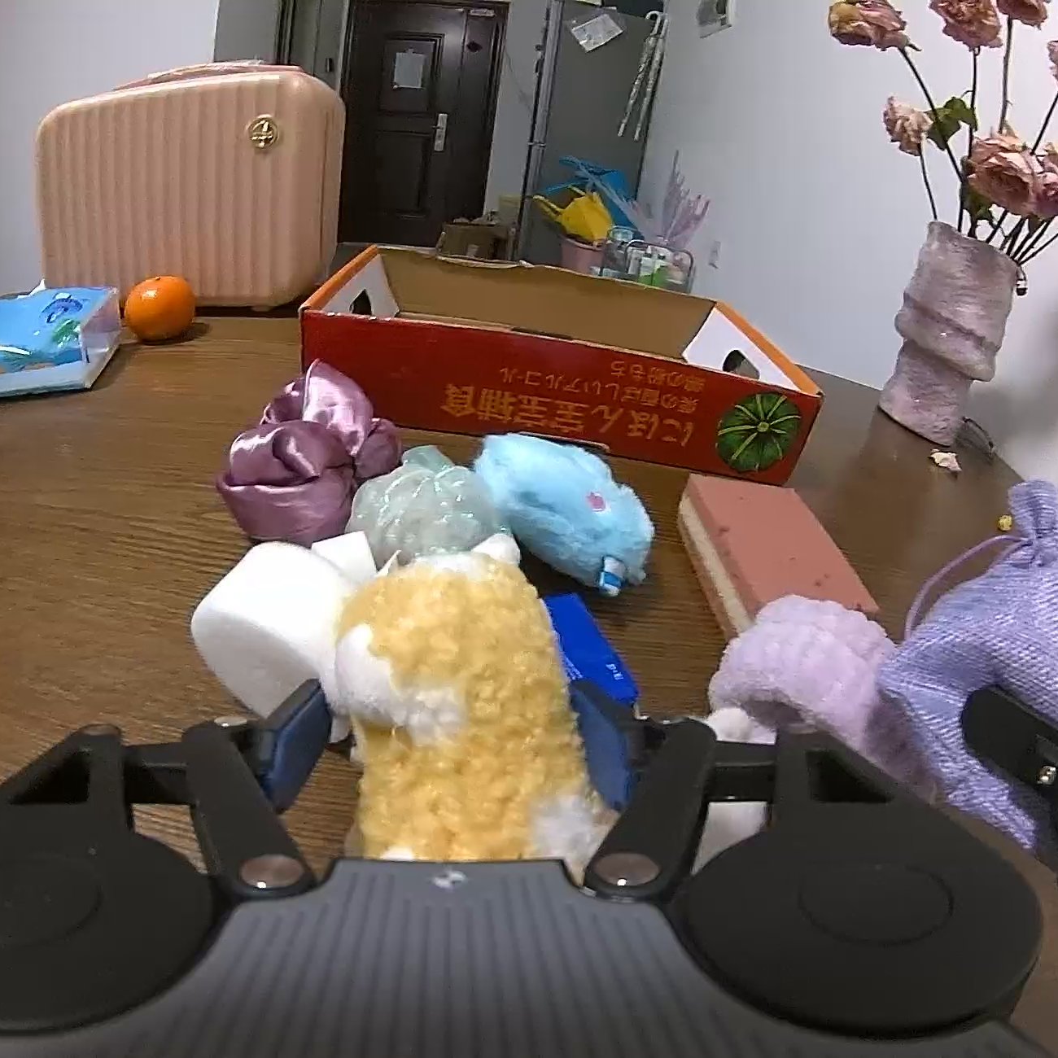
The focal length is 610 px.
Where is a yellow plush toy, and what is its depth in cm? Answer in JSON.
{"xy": [448, 677], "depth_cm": 11.9}
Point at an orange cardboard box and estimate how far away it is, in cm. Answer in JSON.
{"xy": [461, 347], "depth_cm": 32.9}
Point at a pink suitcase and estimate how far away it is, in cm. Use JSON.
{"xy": [203, 174], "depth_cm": 43.2}
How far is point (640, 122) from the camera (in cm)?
232.2
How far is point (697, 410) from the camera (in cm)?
34.0
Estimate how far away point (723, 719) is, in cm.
19.5
